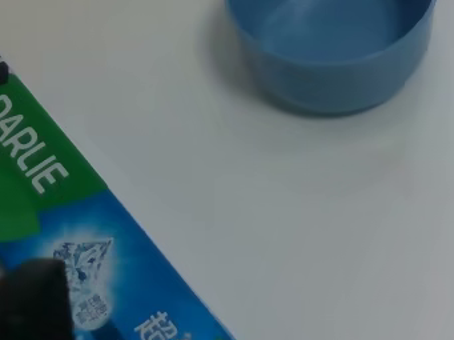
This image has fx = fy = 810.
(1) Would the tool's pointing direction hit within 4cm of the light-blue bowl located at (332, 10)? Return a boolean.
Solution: false
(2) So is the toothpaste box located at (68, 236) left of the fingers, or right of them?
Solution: left
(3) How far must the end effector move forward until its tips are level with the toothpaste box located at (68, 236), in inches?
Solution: 9
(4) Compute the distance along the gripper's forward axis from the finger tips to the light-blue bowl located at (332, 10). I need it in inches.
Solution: 15
